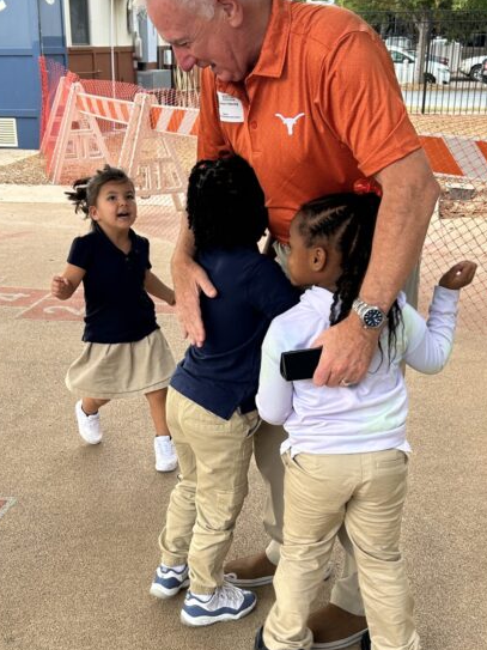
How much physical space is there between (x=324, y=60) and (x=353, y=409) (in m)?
0.89

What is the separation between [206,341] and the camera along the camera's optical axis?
227 cm

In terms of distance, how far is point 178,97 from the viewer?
14.8 m

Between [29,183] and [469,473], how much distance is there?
7868 millimetres

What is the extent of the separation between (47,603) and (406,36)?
21.3 metres

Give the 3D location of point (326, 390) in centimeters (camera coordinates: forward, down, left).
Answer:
(199, 17, -21)

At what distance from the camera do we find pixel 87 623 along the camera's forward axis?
249cm

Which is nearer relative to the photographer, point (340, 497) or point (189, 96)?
point (340, 497)

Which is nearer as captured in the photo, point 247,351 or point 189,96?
point 247,351

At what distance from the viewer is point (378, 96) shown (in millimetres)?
1830

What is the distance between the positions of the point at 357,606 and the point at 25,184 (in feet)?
27.5

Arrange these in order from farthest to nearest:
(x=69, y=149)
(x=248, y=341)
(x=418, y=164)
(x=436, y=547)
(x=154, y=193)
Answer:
(x=69, y=149) → (x=154, y=193) → (x=436, y=547) → (x=248, y=341) → (x=418, y=164)

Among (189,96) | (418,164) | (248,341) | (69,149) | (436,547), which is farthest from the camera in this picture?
(189,96)

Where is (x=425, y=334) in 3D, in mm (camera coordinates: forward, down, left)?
(2055, 26, -491)

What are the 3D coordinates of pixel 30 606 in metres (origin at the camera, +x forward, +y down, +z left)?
(2.56, 0.92, 0.70)

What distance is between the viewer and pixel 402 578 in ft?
6.99

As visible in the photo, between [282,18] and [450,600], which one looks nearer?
[282,18]

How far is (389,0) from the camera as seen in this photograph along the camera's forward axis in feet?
93.1

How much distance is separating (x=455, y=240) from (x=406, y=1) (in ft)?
79.8

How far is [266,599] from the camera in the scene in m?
2.63

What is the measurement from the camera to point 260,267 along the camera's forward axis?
2.14 metres

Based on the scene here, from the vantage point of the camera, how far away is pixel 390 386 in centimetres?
203

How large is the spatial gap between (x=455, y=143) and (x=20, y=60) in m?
9.18
